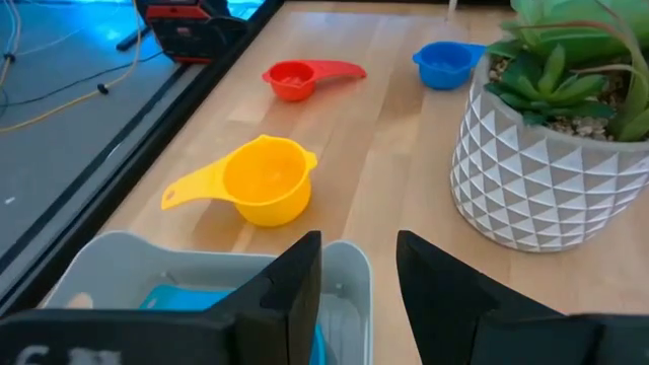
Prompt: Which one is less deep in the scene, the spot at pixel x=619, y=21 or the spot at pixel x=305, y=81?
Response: the spot at pixel x=619, y=21

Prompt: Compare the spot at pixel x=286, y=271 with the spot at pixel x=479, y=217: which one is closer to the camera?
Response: the spot at pixel x=286, y=271

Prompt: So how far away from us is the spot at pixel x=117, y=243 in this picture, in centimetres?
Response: about 22.9 cm

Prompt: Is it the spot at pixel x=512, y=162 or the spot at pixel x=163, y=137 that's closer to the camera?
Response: the spot at pixel x=512, y=162

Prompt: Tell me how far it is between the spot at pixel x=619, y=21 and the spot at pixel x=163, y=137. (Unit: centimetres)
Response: about 41.8 cm

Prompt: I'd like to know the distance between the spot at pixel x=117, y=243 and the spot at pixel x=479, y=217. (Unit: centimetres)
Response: about 27.7 cm

